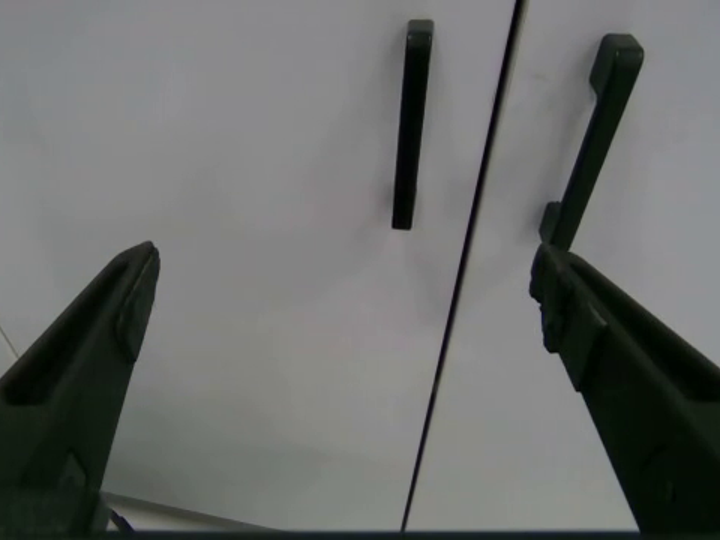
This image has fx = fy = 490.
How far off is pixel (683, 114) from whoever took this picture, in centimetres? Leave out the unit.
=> 23.4
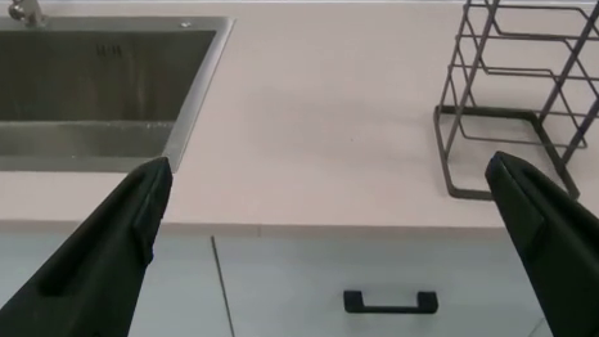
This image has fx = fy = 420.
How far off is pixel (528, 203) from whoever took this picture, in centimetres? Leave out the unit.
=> 10.6
